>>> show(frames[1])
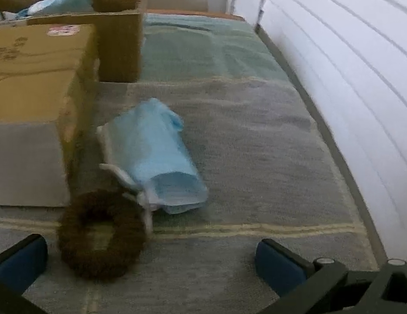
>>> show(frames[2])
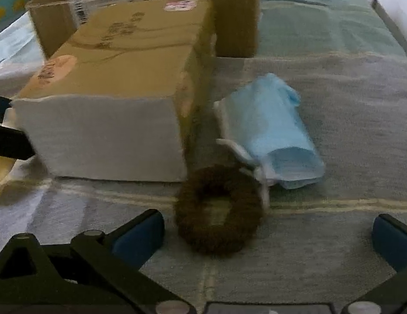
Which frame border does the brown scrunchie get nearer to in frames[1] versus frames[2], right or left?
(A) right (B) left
(B)
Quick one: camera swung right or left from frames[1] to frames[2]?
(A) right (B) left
(B)
